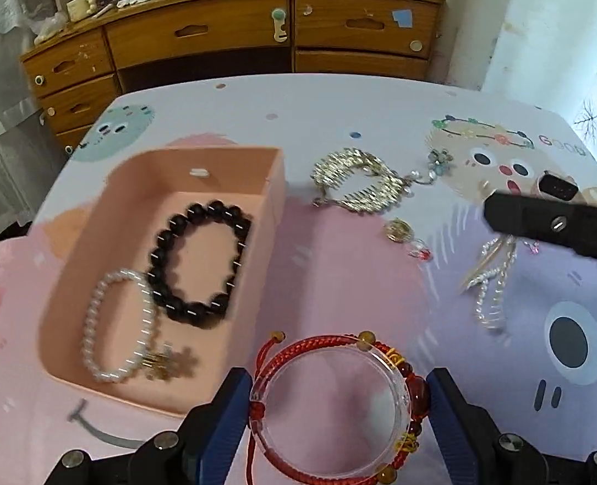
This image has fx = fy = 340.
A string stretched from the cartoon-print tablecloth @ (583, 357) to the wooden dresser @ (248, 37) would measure 860 mm.
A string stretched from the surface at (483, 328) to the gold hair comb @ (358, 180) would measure 151 mm.
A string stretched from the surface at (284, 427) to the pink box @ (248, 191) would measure 172 mm.
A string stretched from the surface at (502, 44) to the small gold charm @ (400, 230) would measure 419 mm.
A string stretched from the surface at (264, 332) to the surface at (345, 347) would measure 83 mm.
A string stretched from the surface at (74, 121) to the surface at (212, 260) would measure 1025 mm.
